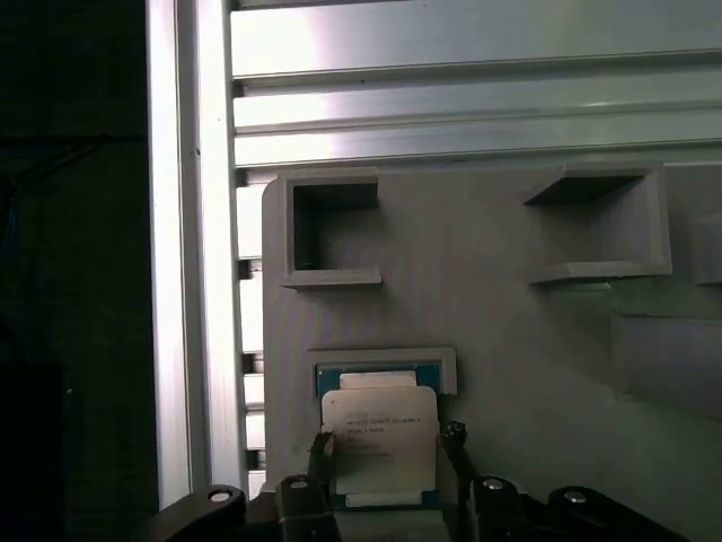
- Give me the range from the camera to the point at (460,335).
Options: 10.0 cm | 18.1 cm | 33.0 cm | 5.5 cm
- 18.1 cm
- camera to the point at (698,268) distance pls
Options: 17.9 cm | 7.3 cm | 11.4 cm | 4.6 cm
- 17.9 cm
- Range to the grey fixture seen at (508,340)?
Options: 30.9 cm | 18.1 cm | 53.0 cm
- 18.1 cm
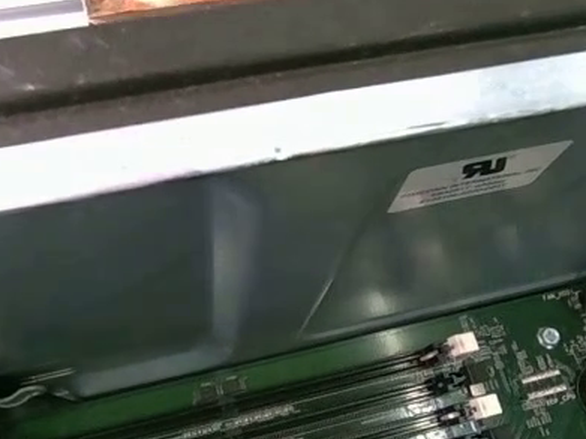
- Give me the range from the camera to the case wall seen at (234,253).
Options: 19.1 cm | 11.3 cm
- 11.3 cm
- camera to the point at (424,345) distance pls
Options: 20.7 cm | 31.6 cm
- 20.7 cm
- Range to the point at (364,27)?
Options: 6.5 cm | 3.4 cm
- 6.5 cm
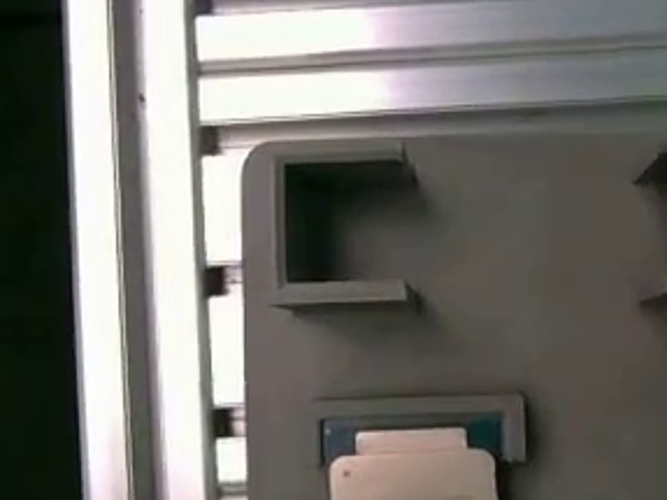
- Give me the range from the camera to the point at (472,56).
Options: 18.0 cm | 12.2 cm | 26.5 cm
- 26.5 cm
- camera to the grey fixture seen at (656,491) distance pls
Options: 45.9 cm | 23.7 cm
- 23.7 cm
- Range to the point at (463,363)?
Options: 15.0 cm | 24.8 cm
- 24.8 cm
